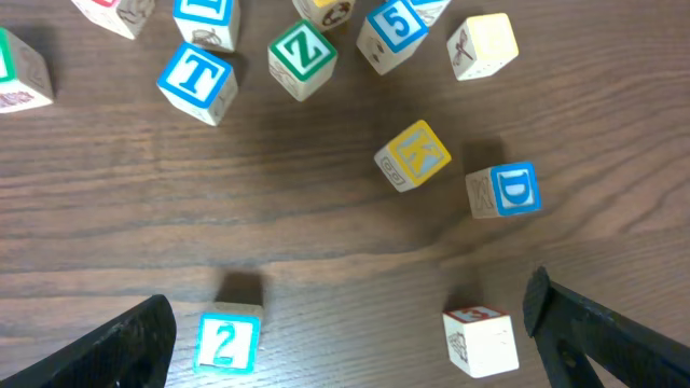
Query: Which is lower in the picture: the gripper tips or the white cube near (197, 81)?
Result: The gripper tips.
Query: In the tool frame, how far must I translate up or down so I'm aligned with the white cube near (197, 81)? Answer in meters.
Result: 0.048 meters up.
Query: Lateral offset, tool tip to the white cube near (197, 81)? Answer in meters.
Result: 0.078 meters left.
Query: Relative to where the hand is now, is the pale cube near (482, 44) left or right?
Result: Right.
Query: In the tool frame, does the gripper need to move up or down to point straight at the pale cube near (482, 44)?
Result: Up.
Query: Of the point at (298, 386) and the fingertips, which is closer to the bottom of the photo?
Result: The point at (298, 386).
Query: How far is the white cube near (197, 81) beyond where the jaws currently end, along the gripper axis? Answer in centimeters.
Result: Around 12.3 centimeters.
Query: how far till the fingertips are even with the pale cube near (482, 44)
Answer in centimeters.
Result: Around 16.8 centimeters.
